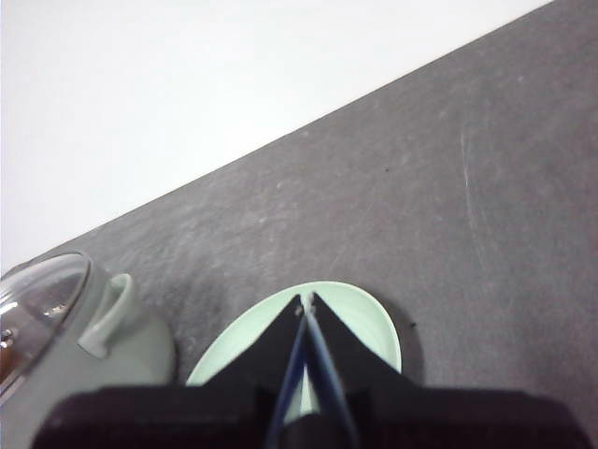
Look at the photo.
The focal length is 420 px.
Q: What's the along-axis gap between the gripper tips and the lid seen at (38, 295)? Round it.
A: Something like 0.29 meters.
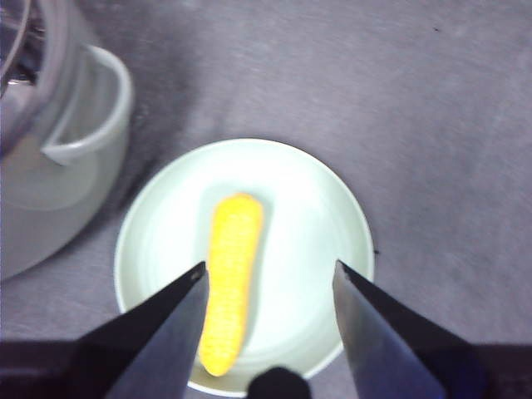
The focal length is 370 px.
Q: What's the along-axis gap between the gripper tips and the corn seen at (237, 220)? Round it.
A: Something like 0.15 meters.
